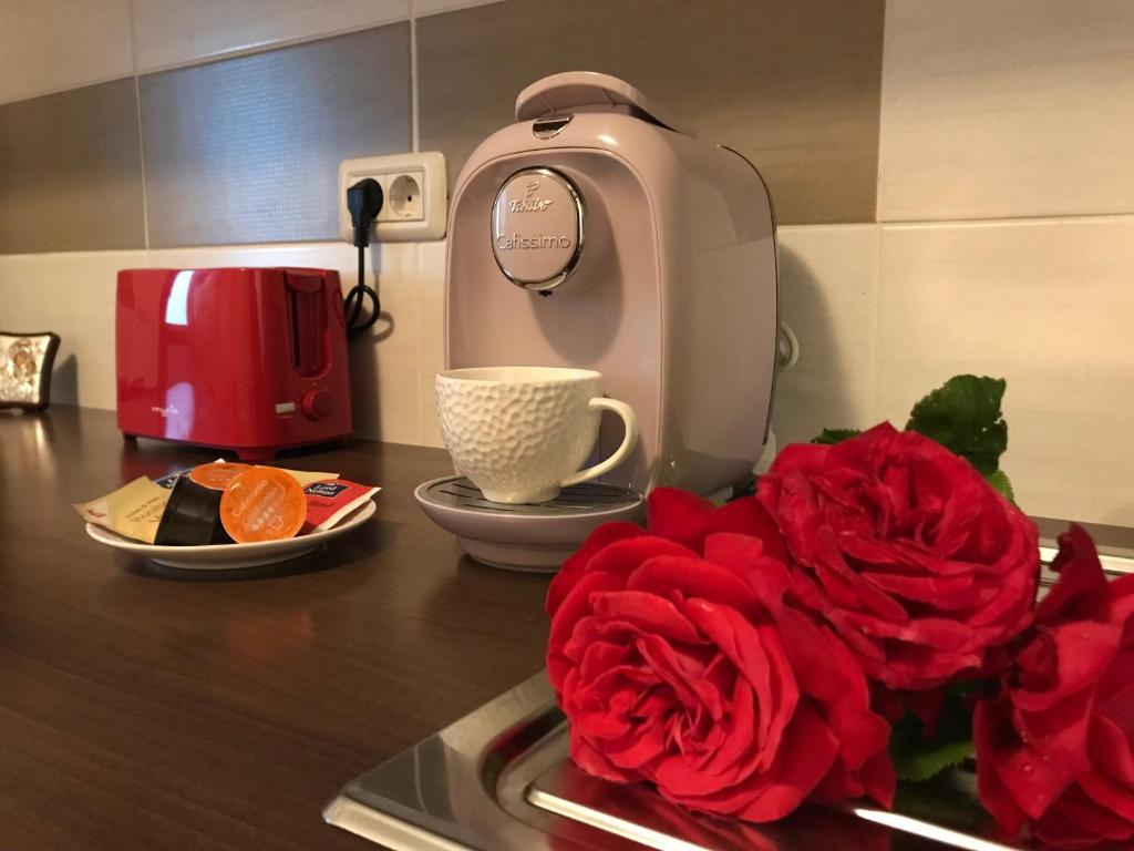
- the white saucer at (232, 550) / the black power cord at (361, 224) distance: 18.6in
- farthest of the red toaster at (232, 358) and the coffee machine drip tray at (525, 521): The red toaster
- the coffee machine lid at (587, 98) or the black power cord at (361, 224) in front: The coffee machine lid
